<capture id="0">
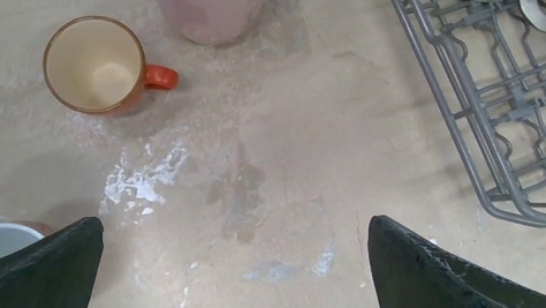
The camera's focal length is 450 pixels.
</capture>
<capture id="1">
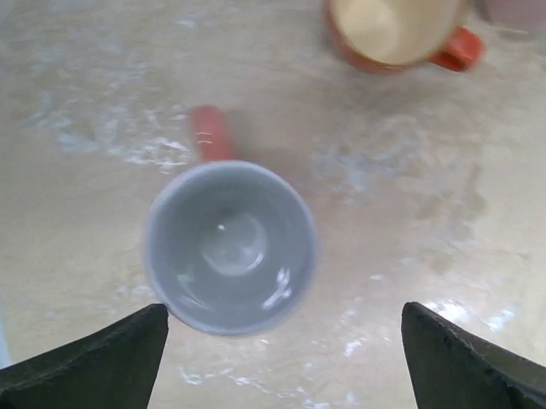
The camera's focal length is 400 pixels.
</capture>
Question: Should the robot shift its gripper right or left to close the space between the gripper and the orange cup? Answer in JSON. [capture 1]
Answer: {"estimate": "right"}

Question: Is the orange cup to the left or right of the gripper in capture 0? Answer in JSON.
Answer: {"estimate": "left"}

